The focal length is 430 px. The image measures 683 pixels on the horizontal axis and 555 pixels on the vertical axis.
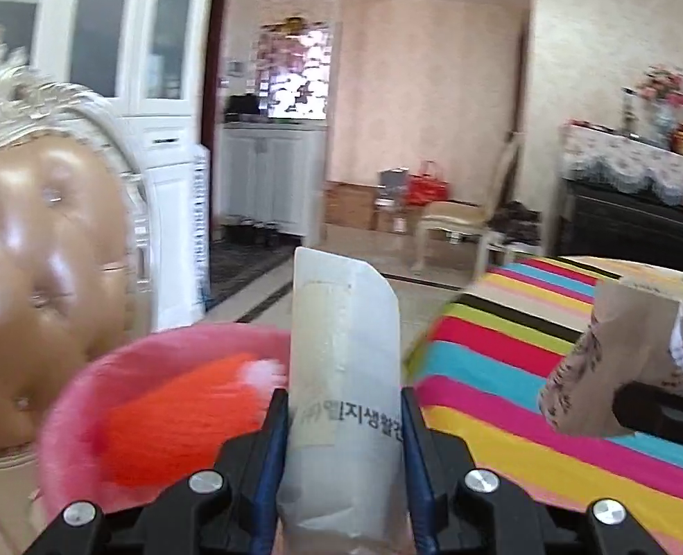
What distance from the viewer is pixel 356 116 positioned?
4.207m

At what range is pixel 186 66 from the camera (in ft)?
5.276

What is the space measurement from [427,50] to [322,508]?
4410 millimetres

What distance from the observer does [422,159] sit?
161.56 inches

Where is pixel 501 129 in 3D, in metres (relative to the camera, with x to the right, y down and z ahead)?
(1.522, -1.430, 3.716)

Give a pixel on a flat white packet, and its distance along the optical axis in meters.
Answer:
(342, 382), 0.100 meters

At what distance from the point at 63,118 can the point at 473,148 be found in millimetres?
3917

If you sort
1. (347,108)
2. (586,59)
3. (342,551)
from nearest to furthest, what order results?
(342,551) < (586,59) < (347,108)

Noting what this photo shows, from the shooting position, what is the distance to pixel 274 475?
8.4cm

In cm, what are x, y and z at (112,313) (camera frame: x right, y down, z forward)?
(-33.2, 4.9, 55.6)

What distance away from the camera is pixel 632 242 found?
2088mm

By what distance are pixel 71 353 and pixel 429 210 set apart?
2.862m

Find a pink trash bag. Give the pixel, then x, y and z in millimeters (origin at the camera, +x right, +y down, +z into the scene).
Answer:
(138,388), at (-158, 84, 297)

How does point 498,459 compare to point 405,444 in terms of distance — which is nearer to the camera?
point 405,444

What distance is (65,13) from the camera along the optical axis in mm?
948

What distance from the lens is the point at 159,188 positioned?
1636 millimetres

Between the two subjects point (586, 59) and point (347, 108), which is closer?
point (586, 59)

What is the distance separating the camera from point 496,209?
2704mm

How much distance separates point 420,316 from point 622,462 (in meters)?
2.188
